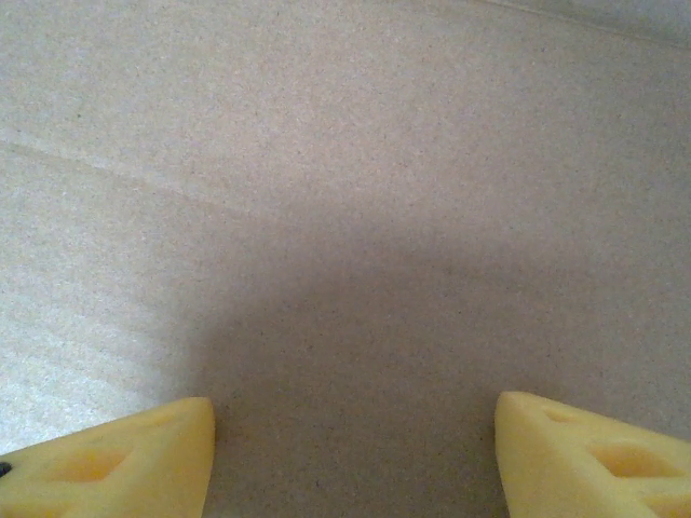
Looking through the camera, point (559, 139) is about 101 millimeters away.
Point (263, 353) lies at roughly 98 millimeters from the camera.
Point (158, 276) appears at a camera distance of 102 millimeters.
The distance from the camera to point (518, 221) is 99 millimeters.
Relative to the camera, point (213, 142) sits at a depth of 106 millimeters.
